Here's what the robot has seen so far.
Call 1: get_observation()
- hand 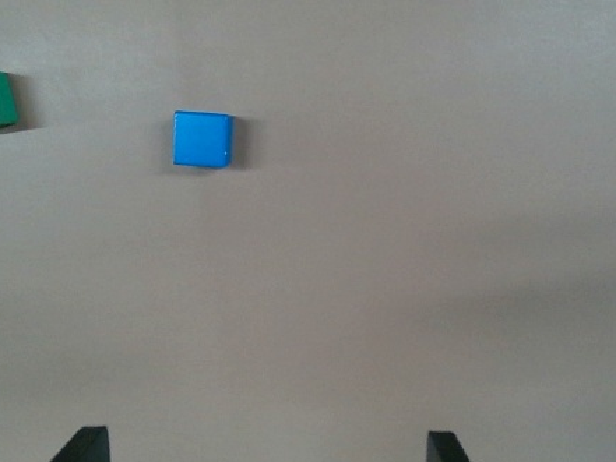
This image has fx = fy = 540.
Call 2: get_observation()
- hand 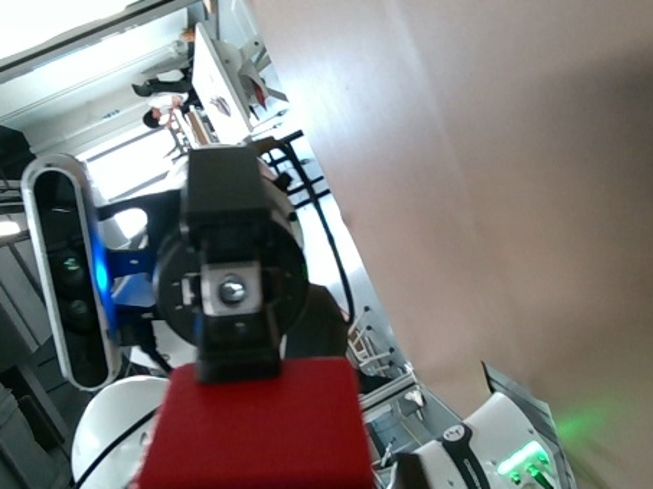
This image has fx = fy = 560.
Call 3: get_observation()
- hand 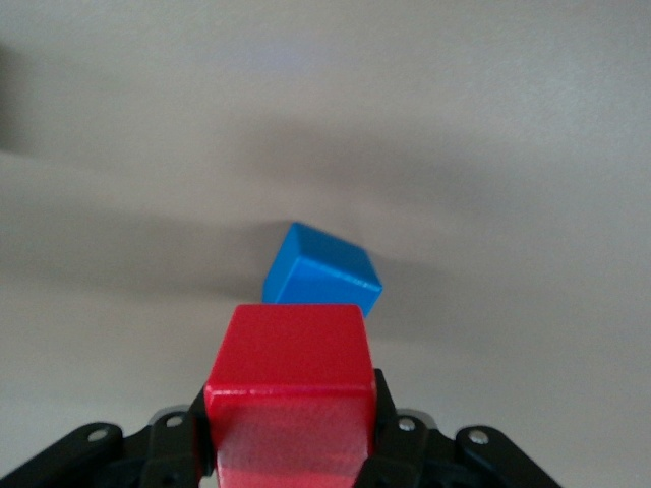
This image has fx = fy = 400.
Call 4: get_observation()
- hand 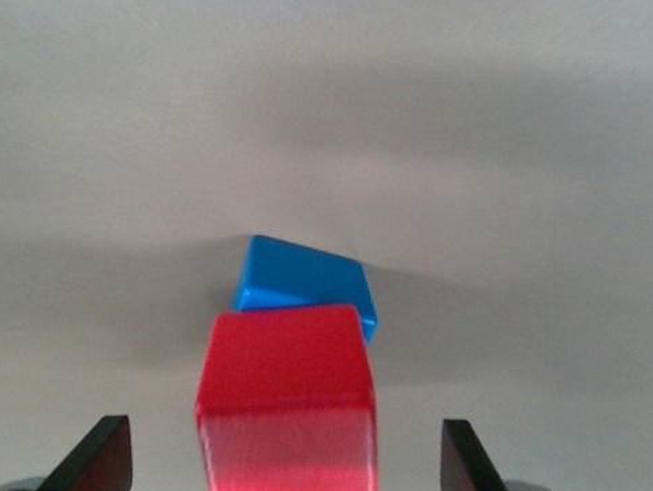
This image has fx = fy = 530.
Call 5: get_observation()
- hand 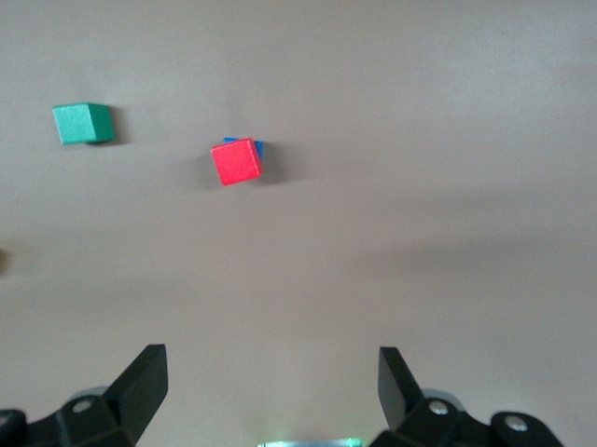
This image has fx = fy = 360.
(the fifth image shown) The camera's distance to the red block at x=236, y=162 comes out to 441 mm.
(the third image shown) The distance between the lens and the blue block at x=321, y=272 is 197 mm.
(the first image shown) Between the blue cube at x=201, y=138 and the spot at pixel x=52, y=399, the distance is 348 mm.
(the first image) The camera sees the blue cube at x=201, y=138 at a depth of 504 mm.
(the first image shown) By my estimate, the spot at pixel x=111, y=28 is 531 mm from the camera.
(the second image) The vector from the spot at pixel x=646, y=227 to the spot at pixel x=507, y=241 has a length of 236 mm.
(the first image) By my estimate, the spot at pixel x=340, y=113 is 545 mm from the camera.
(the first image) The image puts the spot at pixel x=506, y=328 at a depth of 585 mm.
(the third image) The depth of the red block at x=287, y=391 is 114 mm.
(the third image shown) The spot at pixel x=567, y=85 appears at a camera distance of 218 mm.
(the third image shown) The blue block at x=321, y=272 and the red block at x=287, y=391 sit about 88 mm from each other.
